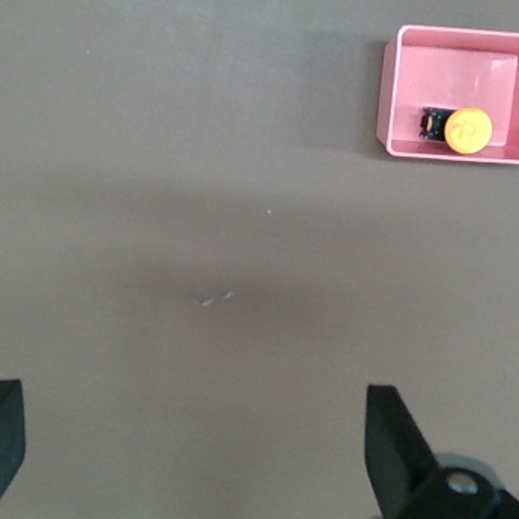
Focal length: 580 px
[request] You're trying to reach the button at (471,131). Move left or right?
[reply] Right
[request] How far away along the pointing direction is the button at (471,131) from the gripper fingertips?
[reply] 322 mm
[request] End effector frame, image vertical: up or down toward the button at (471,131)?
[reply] Up
